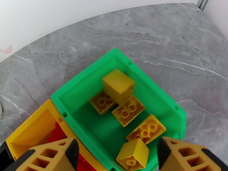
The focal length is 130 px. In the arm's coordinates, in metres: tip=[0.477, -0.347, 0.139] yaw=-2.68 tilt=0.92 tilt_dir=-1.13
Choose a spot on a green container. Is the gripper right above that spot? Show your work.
Green container: at (91, 77)
Where the gripper would land: (117, 140)
Gap right in the picture: about -0.038 m
Gap up in the picture: about 0.087 m
Picture right, in the arm's axes = (cos(yaw), sin(yaw)) = (cos(-2.68), sin(-2.68)) = (-0.895, -0.445)
Picture up, in the arm's axes = (-sin(yaw), cos(yaw)) = (0.445, -0.895)
Move = gap right * picture right + gap up * picture up = -0.038 * (-0.895, -0.445) + 0.087 * (0.445, -0.895) = (0.073, -0.061) m
New position = tip + move = (0.477, -0.347) + (0.073, -0.061) = (0.550, -0.408) m
Length of the move = sqrt(0.073^2 + (-0.061)^2) = 0.095 m
Lined up (within 0.02 m)? 0.095 >= 0.02, so no
